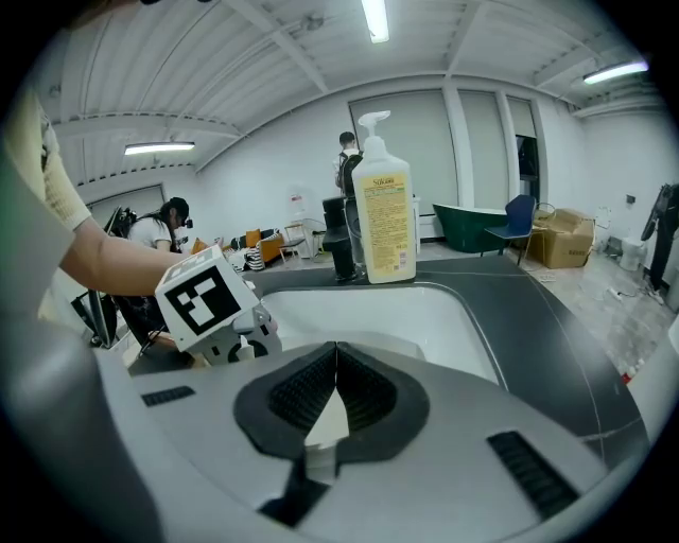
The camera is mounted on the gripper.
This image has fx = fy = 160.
Depth estimate for the spot at pixel [319, 196], please. 2.77 m.
The spot at pixel [483, 262] vs the spot at pixel [421, 167]: is the first one farther from the camera? No.
Give the depth of the spot at pixel [240, 163] relative to the camera. 2.86 m.
What depth would a depth sensor at the camera report for the spot at pixel [459, 347]? 0.18 m.
